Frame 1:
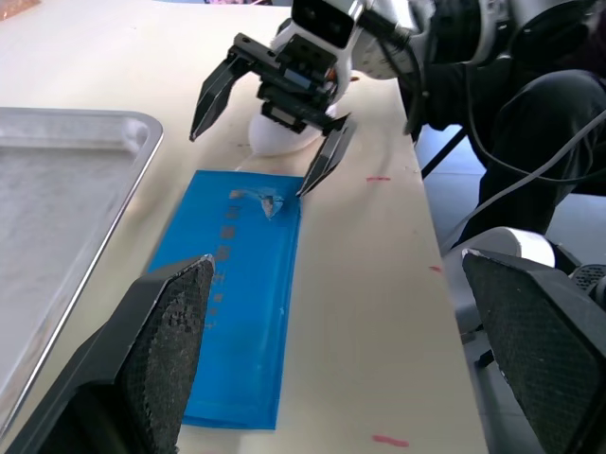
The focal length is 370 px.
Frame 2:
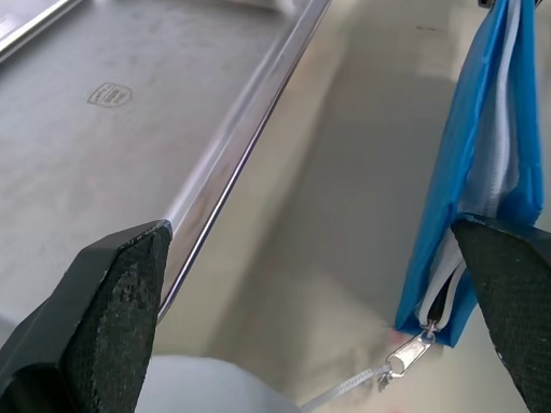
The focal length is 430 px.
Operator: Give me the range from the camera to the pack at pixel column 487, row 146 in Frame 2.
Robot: Around 10.1 centimetres
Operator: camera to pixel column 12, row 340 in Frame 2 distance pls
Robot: Around 6.1 centimetres
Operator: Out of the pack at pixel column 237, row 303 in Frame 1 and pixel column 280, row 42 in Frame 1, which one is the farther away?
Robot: Pixel column 280, row 42 in Frame 1
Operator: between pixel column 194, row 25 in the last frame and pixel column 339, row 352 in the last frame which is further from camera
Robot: Pixel column 194, row 25 in the last frame
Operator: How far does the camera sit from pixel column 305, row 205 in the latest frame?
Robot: Around 19.1 centimetres
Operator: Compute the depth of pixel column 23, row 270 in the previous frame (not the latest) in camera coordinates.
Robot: Around 23.3 centimetres
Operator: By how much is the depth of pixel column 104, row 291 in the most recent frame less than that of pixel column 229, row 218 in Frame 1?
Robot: 18.2 centimetres
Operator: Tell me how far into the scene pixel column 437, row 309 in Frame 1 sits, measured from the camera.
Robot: Around 21.7 centimetres
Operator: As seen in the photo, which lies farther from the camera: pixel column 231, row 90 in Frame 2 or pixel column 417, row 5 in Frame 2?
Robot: Pixel column 417, row 5 in Frame 2
